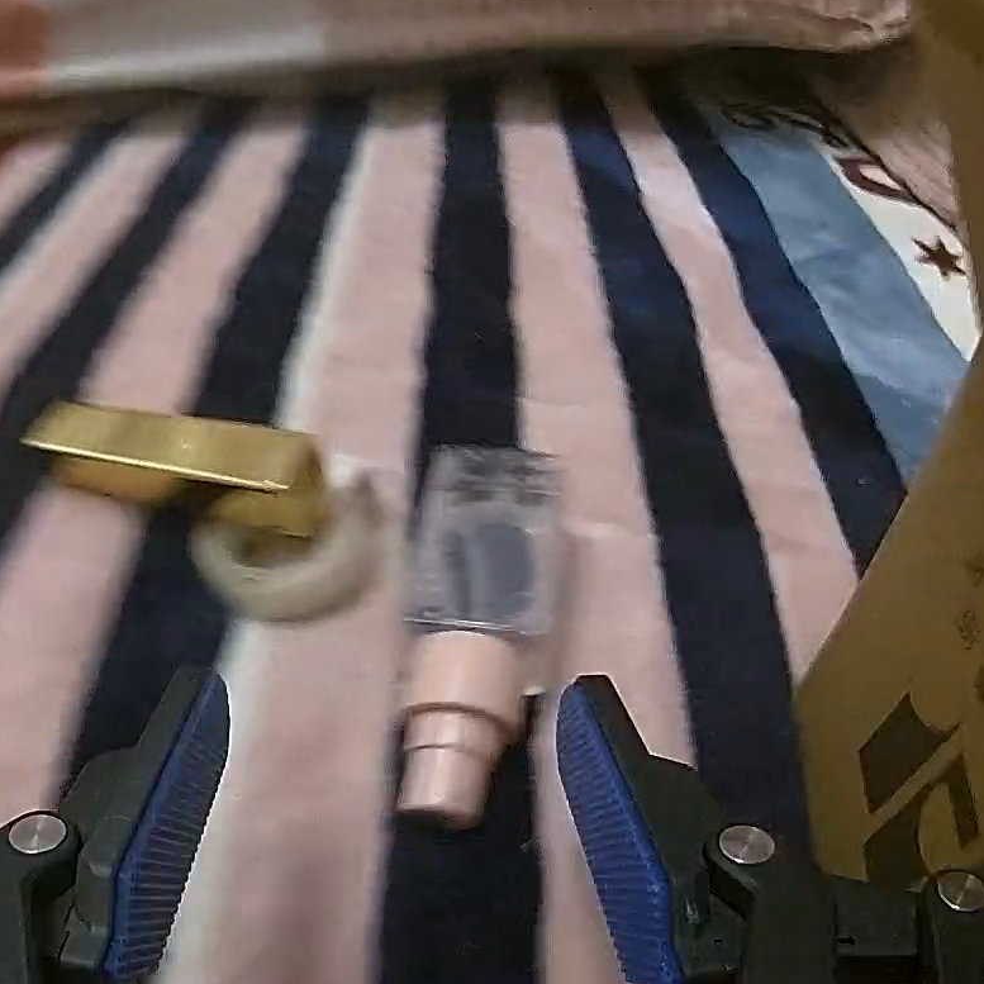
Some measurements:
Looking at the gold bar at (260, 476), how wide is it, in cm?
Probably around 2.2 cm.
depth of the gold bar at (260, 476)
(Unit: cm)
17.9 cm or so.
